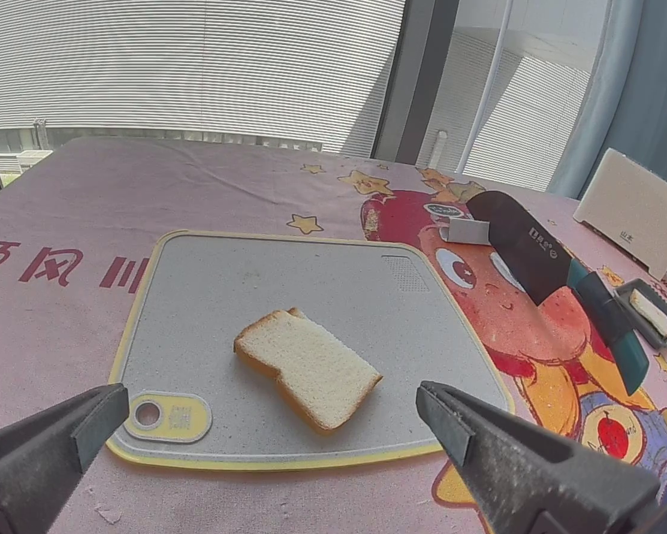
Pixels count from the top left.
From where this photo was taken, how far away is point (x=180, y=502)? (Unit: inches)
Approximately 4.7 inches.
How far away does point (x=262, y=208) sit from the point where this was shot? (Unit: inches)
Approximately 13.6 inches.
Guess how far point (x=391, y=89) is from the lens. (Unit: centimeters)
Approximately 83.2 centimeters.
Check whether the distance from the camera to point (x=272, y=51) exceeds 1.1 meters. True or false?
False.
